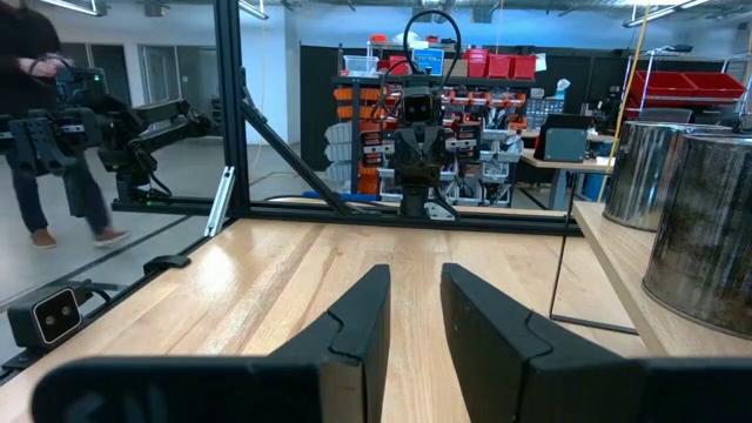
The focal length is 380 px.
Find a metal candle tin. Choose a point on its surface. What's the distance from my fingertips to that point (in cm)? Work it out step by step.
Where the fingertips would meet: at (413, 277), depth ≈ 10.9 cm
Metal candle tin: at (698, 277), depth ≈ 17.7 cm
Ahead = object depth − fingertip depth = 17.7 − 10.9 = 6.8 cm
Right of the fingertips ≈ 14.1 cm
Down from the fingertips ≈ 1.2 cm
Straight-line distance = √(ahead² + right² + down²) = √(6.8² + 14.1² + 1.2²) = 15.7 cm
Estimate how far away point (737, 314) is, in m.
0.168
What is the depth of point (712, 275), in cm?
17.2
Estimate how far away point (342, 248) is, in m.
0.642
